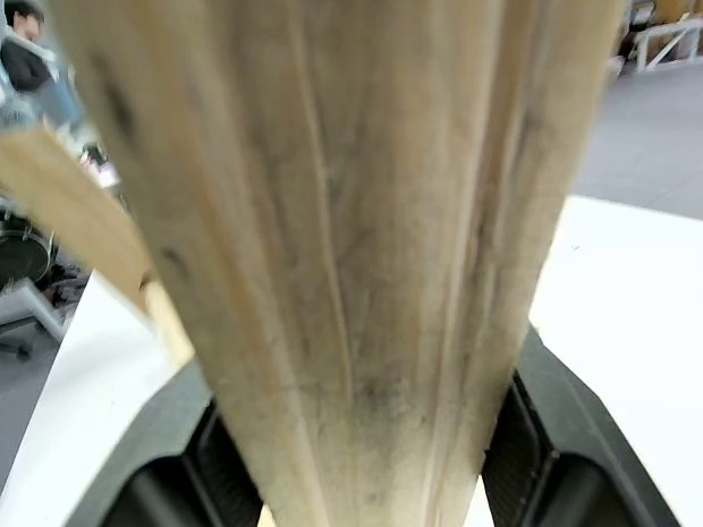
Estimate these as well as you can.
- measured depth of the spot at [658, 326]: 26.5cm
- measured depth of the spot at [94, 48]: 4.1cm
- measured depth of the spot at [362, 177]: 4.7cm
- measured depth of the spot at [417, 240]: 4.8cm
